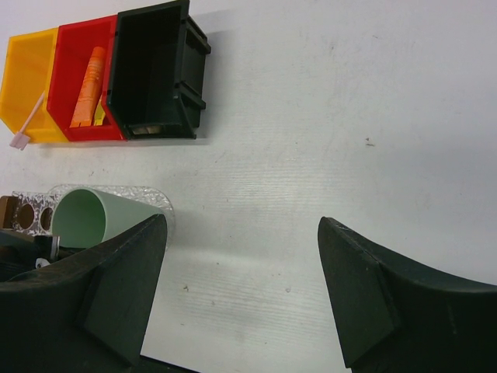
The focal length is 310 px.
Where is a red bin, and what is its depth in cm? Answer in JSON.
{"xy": [66, 85], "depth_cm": 48.6}
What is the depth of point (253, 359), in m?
0.387
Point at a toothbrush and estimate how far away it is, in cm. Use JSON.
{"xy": [20, 140], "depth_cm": 52.4}
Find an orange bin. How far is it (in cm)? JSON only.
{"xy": [31, 77], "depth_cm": 53.9}
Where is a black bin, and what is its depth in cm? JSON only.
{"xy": [155, 74], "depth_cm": 49.9}
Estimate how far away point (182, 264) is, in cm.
44.0
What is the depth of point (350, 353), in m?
0.103
